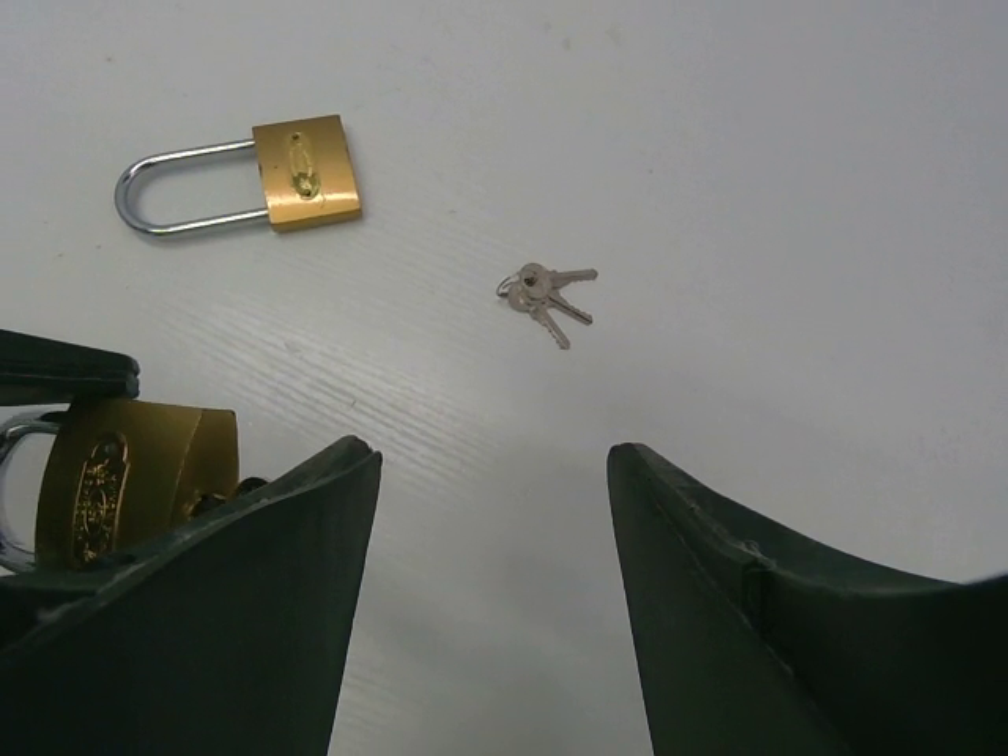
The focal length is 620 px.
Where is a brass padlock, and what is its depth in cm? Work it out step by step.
Position in the image: (306, 169)
Edge pixels: (115, 205), (351, 165)
Size in the image = √((351 − 115)² + (205 − 165)²) = 239 px
Actual size ≈ 11.6 cm
Distance from the camera = focal length × actual size ÷ size in the image = 620 × 11.6 ÷ 239 = 30.1 cm
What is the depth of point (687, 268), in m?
0.339
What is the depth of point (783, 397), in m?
0.327
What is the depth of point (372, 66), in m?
0.344
